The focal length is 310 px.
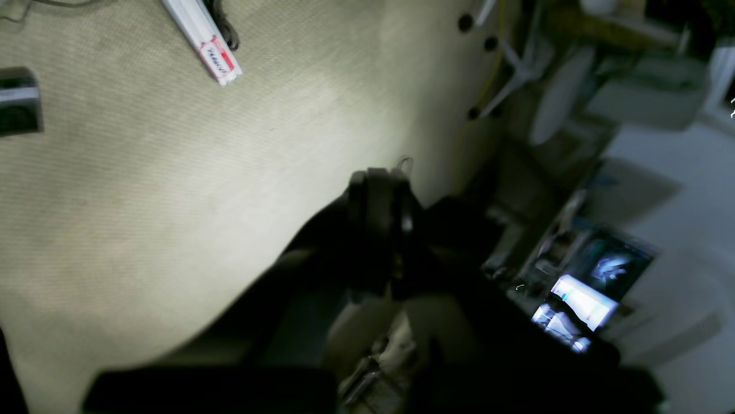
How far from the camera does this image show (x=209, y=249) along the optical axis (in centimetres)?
99.0

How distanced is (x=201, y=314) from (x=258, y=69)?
0.848m

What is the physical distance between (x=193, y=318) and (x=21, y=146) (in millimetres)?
719

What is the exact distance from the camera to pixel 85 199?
68.6cm

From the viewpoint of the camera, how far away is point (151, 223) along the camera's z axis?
81.9cm

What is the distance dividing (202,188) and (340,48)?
58.9 centimetres

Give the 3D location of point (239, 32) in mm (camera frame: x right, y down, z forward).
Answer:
(-323, -427, 745)

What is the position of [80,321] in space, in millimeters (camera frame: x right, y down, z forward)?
(-776, 294, 812)

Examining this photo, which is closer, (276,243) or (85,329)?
(85,329)

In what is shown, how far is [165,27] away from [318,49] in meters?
0.401

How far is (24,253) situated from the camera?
65.5 cm

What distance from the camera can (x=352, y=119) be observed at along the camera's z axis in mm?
1151

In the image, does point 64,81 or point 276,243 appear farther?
point 276,243

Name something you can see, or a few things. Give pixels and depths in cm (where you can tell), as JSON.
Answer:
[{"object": "white power strip", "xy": [204, 42], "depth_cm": 68.3}, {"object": "lit screen", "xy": [580, 299]}]

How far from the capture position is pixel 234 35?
73.2 cm

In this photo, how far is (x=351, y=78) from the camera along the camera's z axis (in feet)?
3.461

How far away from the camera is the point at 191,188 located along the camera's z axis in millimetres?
851

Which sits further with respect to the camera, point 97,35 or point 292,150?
point 292,150
